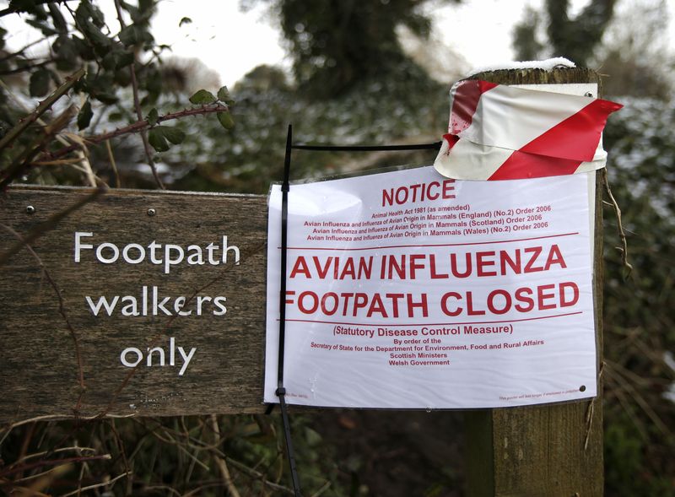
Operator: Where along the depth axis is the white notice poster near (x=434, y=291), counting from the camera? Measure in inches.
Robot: Approx. 26.1 inches
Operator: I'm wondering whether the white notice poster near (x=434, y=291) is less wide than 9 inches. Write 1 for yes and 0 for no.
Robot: 0
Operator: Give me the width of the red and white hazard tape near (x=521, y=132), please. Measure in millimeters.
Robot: Approx. 79 millimeters
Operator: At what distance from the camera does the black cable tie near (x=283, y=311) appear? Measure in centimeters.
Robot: Approx. 68.7 centimeters
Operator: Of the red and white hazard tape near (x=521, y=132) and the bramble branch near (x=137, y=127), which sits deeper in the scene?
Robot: The bramble branch
